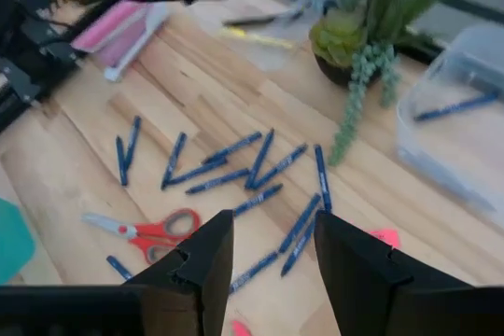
I need the red scissors located at column 150, row 236 at the blue crayon located at column 242, row 173. Do I move it left or right in the picture? Return JSON.
Answer:
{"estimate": "right"}
Which vertical direction, in this photo, should the gripper move to put distance between itself and the red scissors located at column 150, row 236? Return JSON.
Answer:
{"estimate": "up"}
So if the arm pushes the gripper 40 centimeters forward, do the fingertips end up past the blue crayon located at column 242, row 173 or not? Return JSON.
Answer:
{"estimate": true}
To get the red scissors located at column 150, row 236 to the blue crayon located at column 242, row 173, which way does it have to go in the frame: down or up? Return JSON.
Answer:
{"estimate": "up"}
